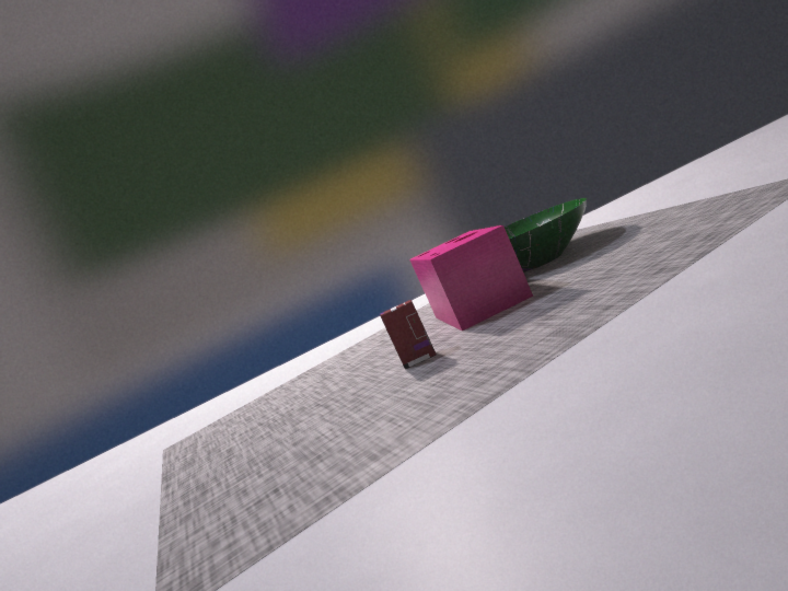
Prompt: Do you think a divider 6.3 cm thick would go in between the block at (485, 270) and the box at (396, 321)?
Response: No.

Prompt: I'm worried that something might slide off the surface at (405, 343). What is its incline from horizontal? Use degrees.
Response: 90

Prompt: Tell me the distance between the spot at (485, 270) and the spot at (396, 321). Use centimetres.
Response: 10.6

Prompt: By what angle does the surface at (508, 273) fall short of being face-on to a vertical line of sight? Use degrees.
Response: 90

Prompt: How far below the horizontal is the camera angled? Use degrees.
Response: 7

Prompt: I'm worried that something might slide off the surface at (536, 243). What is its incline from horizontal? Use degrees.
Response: 49

